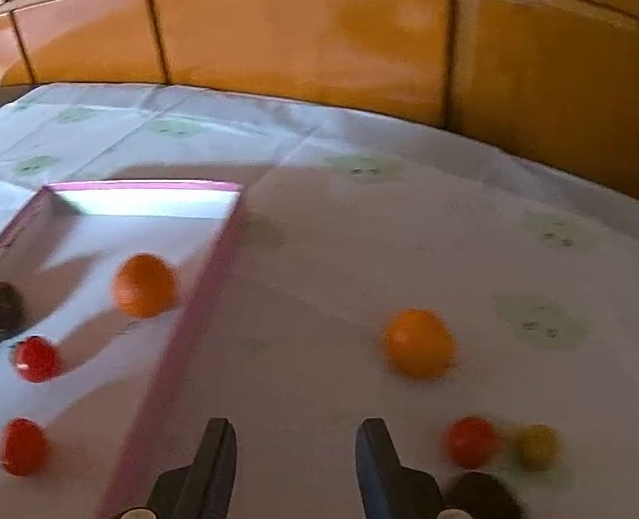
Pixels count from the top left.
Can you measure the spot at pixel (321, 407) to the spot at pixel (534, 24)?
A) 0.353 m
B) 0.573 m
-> A
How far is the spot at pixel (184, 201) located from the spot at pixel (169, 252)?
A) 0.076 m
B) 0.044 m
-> B
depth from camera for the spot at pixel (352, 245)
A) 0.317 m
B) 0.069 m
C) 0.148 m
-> A
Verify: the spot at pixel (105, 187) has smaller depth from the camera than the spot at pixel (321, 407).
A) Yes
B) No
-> B
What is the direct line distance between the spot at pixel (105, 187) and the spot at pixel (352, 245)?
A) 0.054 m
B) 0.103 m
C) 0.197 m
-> C
